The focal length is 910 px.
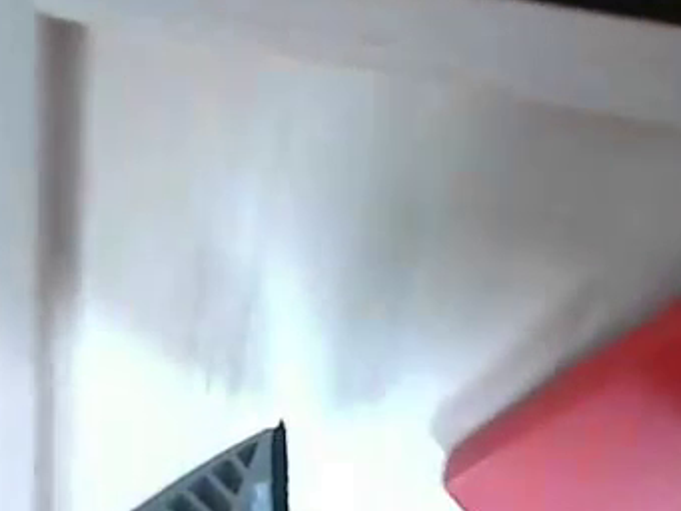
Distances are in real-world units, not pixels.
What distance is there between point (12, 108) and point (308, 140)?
36mm

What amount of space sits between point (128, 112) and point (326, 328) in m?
0.039

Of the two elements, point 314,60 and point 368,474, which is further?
point 368,474

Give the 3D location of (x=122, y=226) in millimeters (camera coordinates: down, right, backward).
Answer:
(-4, -29, -121)

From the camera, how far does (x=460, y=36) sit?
0.360 feet

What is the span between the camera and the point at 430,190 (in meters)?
0.119

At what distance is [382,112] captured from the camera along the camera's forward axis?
0.376 ft

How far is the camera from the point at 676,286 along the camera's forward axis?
0.402 ft

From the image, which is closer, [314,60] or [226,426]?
[314,60]

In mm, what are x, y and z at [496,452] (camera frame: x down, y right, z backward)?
(27, 22, -124)

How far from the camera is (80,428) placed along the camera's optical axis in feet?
0.438

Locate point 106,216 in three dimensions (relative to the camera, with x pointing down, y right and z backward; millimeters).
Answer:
(-5, -31, -121)

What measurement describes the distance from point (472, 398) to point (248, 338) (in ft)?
0.110

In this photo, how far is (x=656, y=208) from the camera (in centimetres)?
11.8

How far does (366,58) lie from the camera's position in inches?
4.39

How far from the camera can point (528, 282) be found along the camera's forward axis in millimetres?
123

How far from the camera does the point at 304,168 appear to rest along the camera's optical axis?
0.388ft

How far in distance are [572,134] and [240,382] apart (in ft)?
0.186

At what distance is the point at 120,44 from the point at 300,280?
38mm
